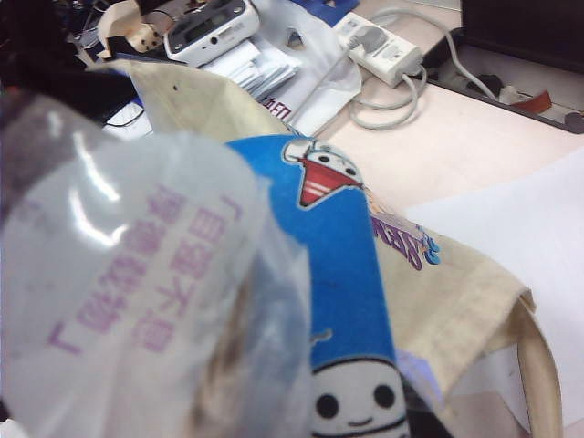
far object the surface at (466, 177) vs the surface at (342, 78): The surface at (342, 78)
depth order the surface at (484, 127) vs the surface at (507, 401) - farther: The surface at (484, 127)
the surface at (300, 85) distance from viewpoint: 676 millimetres
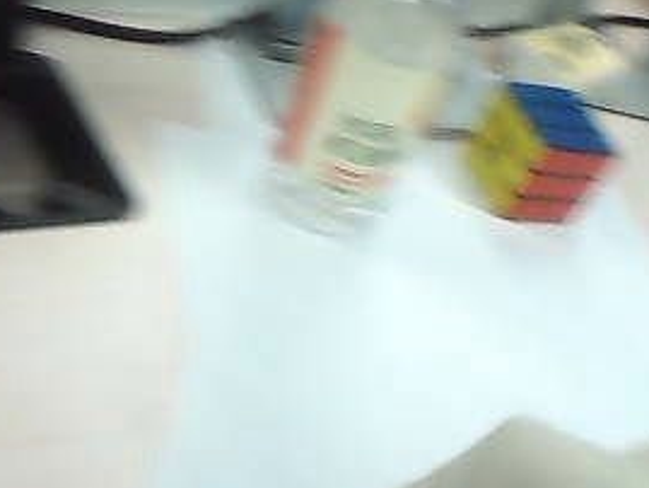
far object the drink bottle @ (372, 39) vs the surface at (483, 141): The surface at (483, 141)
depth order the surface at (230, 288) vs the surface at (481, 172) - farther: The surface at (481, 172)
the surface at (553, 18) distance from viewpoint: 781 millimetres
